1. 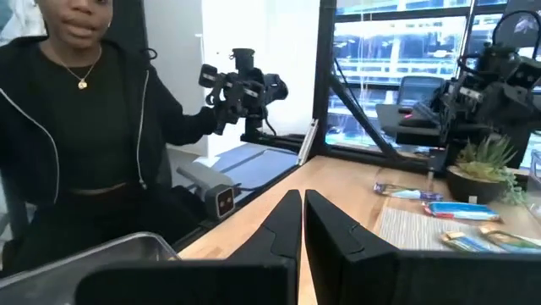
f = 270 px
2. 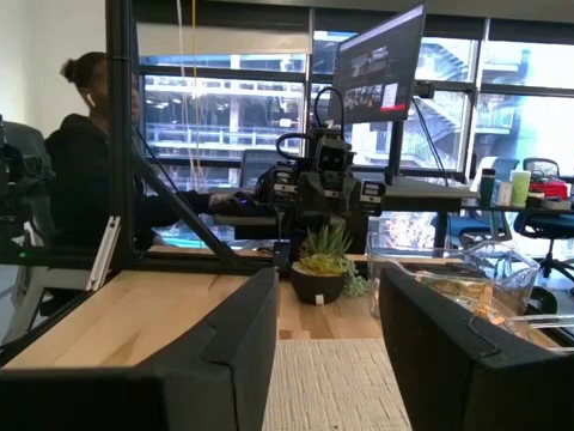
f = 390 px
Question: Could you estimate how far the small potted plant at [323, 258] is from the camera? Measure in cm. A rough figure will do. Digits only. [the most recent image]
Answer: 65

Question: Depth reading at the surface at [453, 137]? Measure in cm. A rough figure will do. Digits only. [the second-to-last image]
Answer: 63

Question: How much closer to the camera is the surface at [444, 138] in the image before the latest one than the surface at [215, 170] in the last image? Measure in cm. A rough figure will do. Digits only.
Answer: 266

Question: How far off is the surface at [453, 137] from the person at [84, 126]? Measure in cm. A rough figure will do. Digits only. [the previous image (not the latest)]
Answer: 80

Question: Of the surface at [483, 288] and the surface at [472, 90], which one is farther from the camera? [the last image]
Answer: surface at [472, 90]

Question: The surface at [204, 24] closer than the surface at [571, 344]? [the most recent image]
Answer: No

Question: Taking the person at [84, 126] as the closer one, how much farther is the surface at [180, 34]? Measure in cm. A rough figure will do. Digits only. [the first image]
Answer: 197

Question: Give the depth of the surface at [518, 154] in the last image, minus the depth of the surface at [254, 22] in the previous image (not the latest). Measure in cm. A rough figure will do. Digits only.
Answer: 62

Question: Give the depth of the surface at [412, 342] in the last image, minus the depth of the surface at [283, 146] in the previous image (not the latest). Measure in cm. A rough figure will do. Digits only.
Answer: -81

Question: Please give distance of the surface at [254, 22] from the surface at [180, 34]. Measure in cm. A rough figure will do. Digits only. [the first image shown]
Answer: 74

